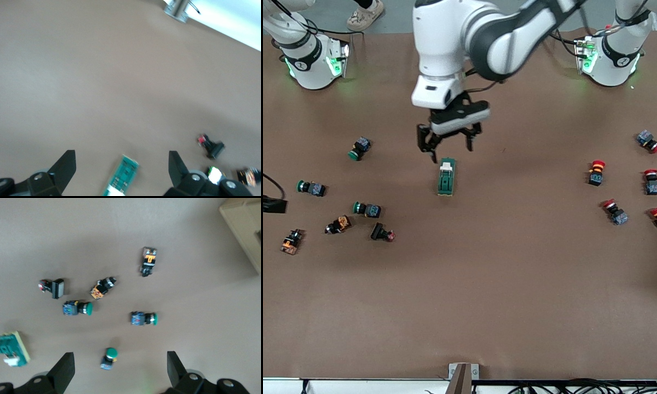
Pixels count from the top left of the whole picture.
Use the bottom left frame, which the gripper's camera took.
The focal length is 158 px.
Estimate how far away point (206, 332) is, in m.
0.54
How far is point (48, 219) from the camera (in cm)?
38.1
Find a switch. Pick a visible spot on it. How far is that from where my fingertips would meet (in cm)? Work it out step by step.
Where the fingertips would meet: at (121, 354), depth ~ 16.4 cm
Switch: at (13, 349), depth ~ 47.8 cm
Ahead = object depth - fingertip depth = 47.8 - 16.4 = 31.4 cm
Right of the fingertips ~ -35.0 cm
Down from the fingertips ~ 10.2 cm
Distance = sqrt(ahead**2 + right**2 + down**2) = sqrt(31.4**2 + (-35.0)**2 + 10.2**2) = 48.1 cm
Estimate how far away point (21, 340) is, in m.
0.52
